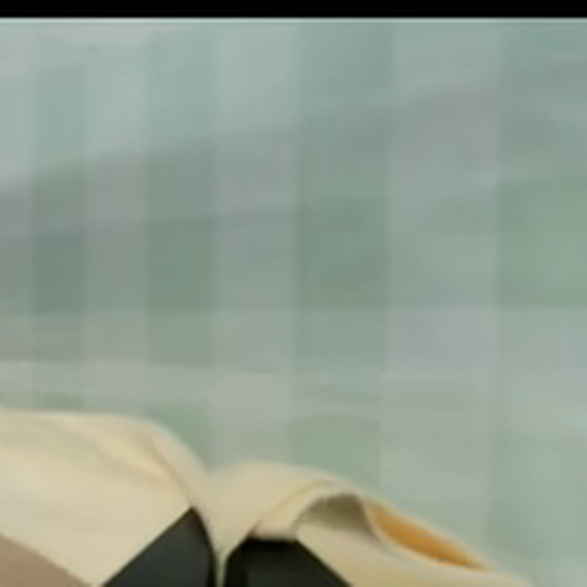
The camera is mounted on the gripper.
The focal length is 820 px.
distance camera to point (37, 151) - 41 cm
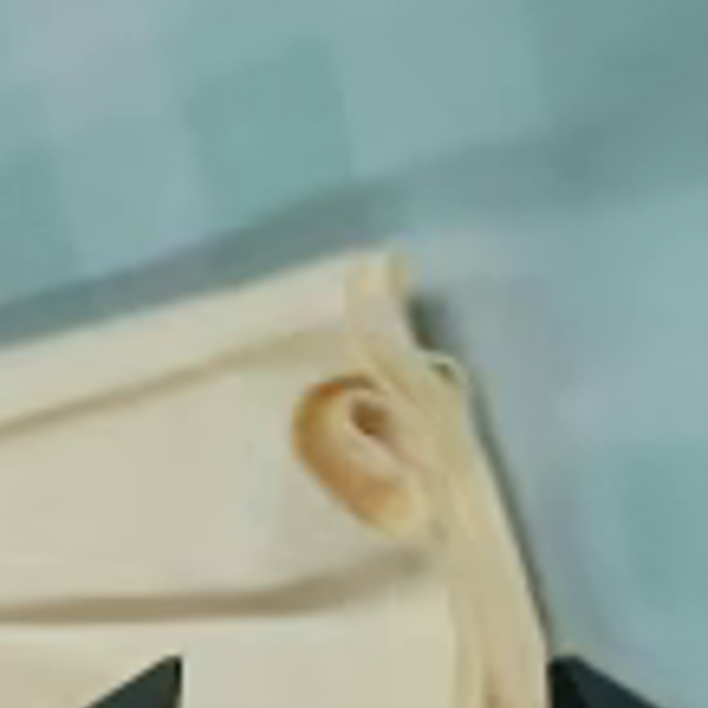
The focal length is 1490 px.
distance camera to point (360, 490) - 28 cm
